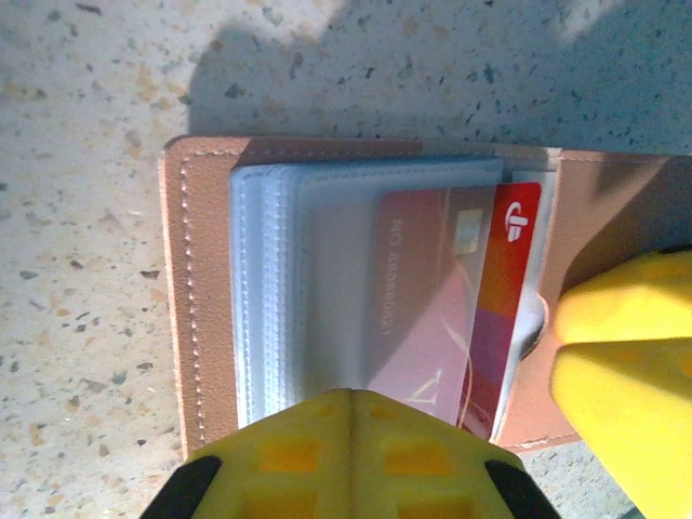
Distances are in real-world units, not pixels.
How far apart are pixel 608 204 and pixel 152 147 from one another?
0.406ft

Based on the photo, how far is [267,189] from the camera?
7.4cm

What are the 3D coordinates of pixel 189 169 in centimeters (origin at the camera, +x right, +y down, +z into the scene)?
(-2.6, -1.5, 7.1)

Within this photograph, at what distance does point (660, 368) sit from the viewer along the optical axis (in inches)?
3.15

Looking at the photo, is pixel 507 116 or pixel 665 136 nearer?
pixel 507 116

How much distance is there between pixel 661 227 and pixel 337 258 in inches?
4.59

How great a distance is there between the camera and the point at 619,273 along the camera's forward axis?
0.122 m

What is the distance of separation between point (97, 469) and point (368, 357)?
0.061 m

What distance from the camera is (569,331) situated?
12.6 cm

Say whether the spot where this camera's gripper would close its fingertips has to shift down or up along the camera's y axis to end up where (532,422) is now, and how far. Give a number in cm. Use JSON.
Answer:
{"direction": "down", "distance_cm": 2.2}

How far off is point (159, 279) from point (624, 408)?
0.310 feet

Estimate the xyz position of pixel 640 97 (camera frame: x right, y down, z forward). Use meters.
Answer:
(0.105, -0.057, 0.148)

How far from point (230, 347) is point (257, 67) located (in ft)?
0.181

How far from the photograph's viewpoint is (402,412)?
0.254 feet

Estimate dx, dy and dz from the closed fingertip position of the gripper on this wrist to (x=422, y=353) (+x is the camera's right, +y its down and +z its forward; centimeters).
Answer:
(1.8, -1.1, 1.1)

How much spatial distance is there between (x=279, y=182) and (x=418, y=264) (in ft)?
0.126

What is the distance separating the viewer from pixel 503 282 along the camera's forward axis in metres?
0.115

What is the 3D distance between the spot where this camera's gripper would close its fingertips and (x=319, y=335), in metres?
0.021

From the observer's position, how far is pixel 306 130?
0.087 m

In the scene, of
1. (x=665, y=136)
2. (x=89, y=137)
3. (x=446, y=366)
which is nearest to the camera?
(x=89, y=137)

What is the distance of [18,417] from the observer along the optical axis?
0.248ft

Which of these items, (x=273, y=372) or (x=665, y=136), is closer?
(x=273, y=372)

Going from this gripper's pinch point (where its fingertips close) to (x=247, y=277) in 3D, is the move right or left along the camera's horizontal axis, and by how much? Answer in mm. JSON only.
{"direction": "left", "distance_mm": 20}

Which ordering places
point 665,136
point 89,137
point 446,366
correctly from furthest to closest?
point 665,136, point 446,366, point 89,137

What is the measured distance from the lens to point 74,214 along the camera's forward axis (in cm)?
7.0

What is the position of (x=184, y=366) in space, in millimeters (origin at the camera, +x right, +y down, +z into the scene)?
(-32, 21, 84)

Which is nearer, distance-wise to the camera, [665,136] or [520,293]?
[520,293]
